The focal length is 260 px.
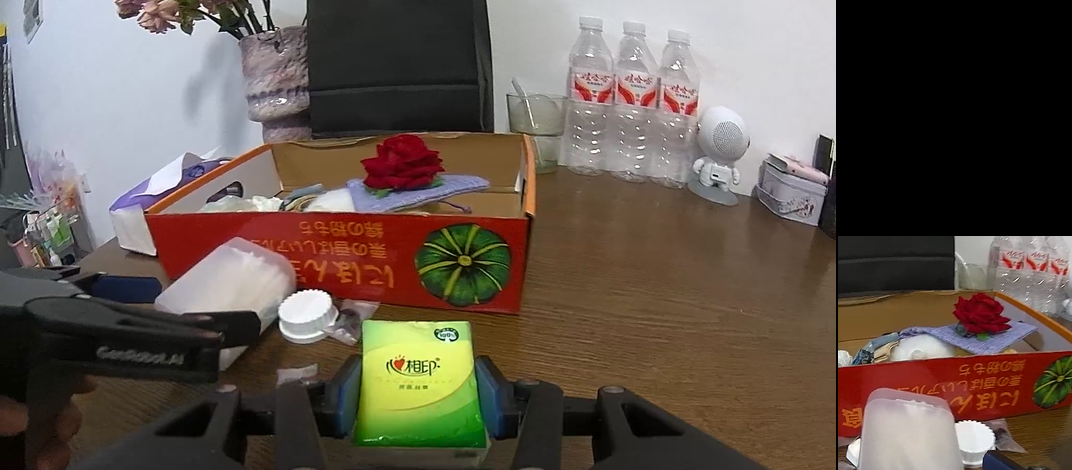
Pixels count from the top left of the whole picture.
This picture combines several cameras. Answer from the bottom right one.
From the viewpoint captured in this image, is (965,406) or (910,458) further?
(965,406)

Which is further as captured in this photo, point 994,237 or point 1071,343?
point 994,237

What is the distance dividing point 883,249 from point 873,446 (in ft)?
1.260

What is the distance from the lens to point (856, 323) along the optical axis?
374 millimetres

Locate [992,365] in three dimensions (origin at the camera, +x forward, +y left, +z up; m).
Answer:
(0.202, -0.030, -0.009)

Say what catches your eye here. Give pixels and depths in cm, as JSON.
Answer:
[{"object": "frosted plastic case", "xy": [910, 461], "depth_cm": 12.5}, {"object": "red cardboard box", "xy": [972, 385], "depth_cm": 20.6}, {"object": "white ribbed cap", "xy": [974, 444], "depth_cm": 18.5}]

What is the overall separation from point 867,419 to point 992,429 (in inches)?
4.34

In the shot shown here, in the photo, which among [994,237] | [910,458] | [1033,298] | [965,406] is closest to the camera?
[910,458]

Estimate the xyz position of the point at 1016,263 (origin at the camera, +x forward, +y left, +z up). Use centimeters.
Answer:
(53.0, -13.9, 19.7)

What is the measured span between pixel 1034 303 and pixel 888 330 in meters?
0.369

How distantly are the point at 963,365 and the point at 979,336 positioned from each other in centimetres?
6.6

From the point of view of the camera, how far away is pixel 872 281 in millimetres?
434

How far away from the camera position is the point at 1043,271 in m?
0.550

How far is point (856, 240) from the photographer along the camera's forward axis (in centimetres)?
40.0

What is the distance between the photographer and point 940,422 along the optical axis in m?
0.163

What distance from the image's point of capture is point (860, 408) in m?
0.184

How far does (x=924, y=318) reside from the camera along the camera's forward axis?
0.407 metres

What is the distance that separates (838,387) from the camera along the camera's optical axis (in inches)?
6.67
